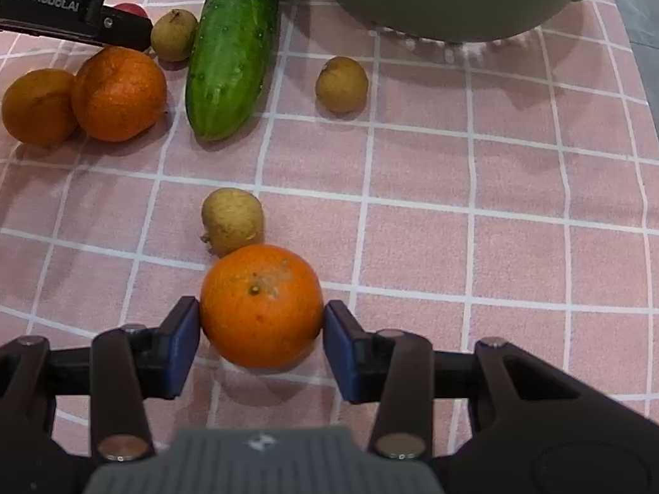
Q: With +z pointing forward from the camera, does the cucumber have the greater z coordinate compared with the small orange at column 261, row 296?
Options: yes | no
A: yes
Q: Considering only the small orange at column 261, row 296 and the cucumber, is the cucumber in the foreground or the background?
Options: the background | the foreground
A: the background
